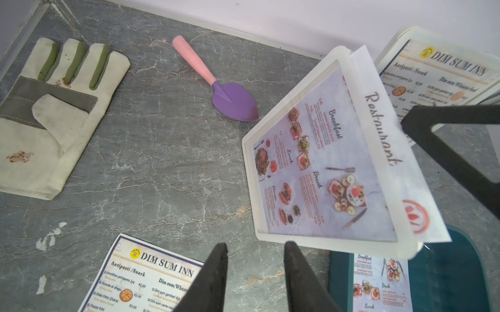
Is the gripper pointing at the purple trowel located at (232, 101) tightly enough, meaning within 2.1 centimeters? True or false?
false
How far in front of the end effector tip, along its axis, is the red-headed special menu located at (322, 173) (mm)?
~87 millimeters
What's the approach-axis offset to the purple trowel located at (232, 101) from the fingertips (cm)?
~29.5 centimeters
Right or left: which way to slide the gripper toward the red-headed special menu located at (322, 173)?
right
